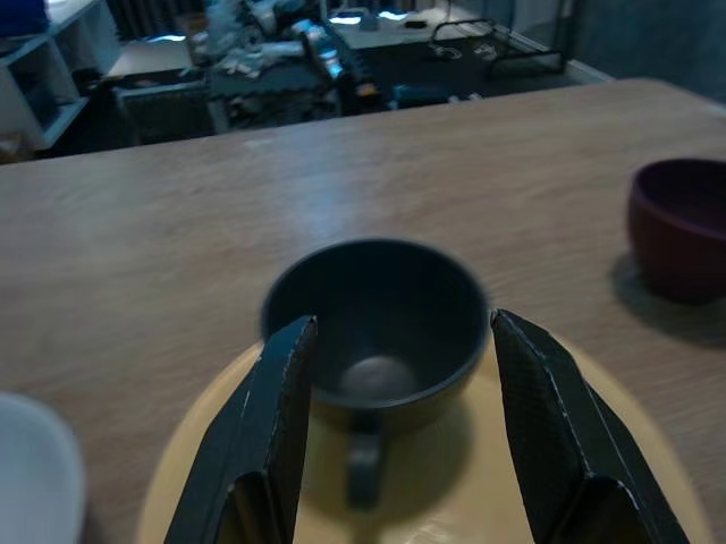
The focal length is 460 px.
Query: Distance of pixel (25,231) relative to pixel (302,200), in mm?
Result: 244
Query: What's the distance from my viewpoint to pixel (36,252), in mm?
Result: 385
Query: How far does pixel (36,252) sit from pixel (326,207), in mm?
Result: 243
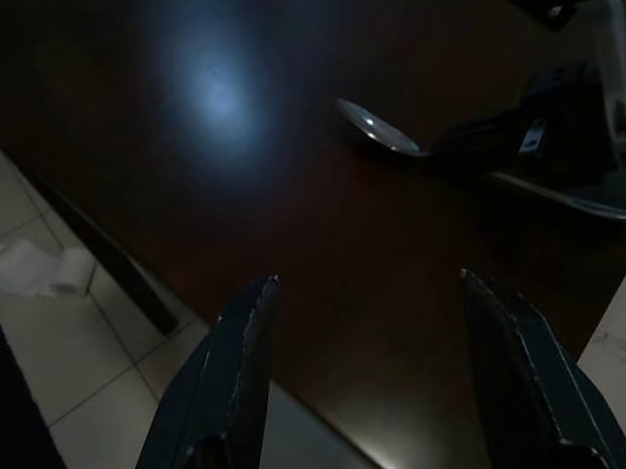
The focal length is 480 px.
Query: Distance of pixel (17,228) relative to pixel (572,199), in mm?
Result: 1133
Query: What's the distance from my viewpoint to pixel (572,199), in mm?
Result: 313
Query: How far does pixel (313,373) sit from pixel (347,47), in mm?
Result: 287
